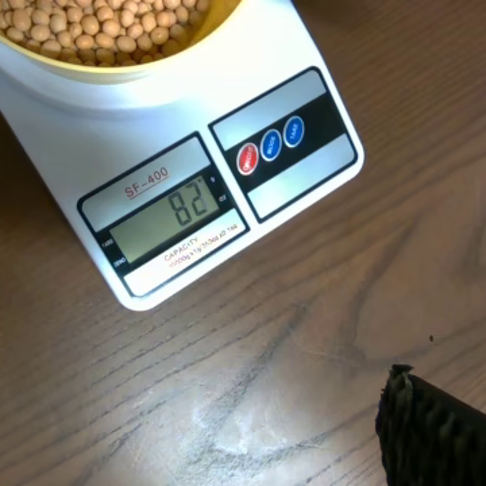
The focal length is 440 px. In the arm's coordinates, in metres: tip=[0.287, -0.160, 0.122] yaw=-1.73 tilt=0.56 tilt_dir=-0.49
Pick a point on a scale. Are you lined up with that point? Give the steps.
Scale: pixel (182, 155)
Where the gripper would land: (126, 326)
Error right in the image ≈ 0.023 m
Error up in the image ≈ 0.084 m
Image right, in the arm's axes = (cos(yaw), sin(yaw)) = (cos(-1.73), sin(-1.73)) = (-0.159, -0.987)
Image up, in the arm's axes = (-sin(yaw), cos(yaw)) = (0.987, -0.159)
Move = error right · image right + error up · image up = 0.023 · (-0.159, -0.987) + 0.084 · (0.987, -0.159) = (0.079, -0.036) m
New position = tip + move = (0.287, -0.160) + (0.079, -0.036) = (0.366, -0.196) m
Length of the move = √(0.079² + (-0.036)²) = 0.087 m
Lined up (within 0.02 m)? 0.087 ≥ 0.02, so no
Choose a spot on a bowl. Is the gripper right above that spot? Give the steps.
Bowl: pixel (96, 74)
Where the gripper would land: (126, 326)
Error right in the image ≈ -0.018 m
Error up in the image ≈ 0.100 m
Image right, in the arm's axes = (cos(yaw), sin(yaw)) = (cos(-1.73), sin(-1.73)) = (-0.159, -0.987)
Image up, in the arm's axes = (-sin(yaw), cos(yaw)) = (0.987, -0.159)
Move = error right · image right + error up · image up = -0.018 · (-0.159, -0.987) + 0.100 · (0.987, -0.159) = (0.102, 0.002) m
New position = tip + move = (0.287, -0.160) + (0.102, 0.002) = (0.389, -0.158) m
Length of the move = √(0.102² + 0.002²) = 0.102 m
Lined up (within 0.02 m)? 0.102 ≥ 0.02, so no
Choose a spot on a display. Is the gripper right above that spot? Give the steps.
Display: pixel (185, 207)
Where the gripper would land: (126, 326)
Error right in the image ≈ 0.026 m
Error up in the image ≈ 0.060 m
Image right, in the arm's axes = (cos(yaw), sin(yaw)) = (cos(-1.73), sin(-1.73)) = (-0.159, -0.987)
Image up, in the arm's axes = (-sin(yaw), cos(yaw)) = (0.987, -0.159)
Move = error right · image right + error up · image up = 0.026 · (-0.159, -0.987) + 0.060 · (0.987, -0.159) = (0.055, -0.035) m
New position = tip + move = (0.287, -0.160) + (0.055, -0.035) = (0.342, -0.195) m
Length of the move = √(0.055² + (-0.035)²) = 0.065 m
Lined up (within 0.02 m)? 0.065 ≥ 0.02, so no
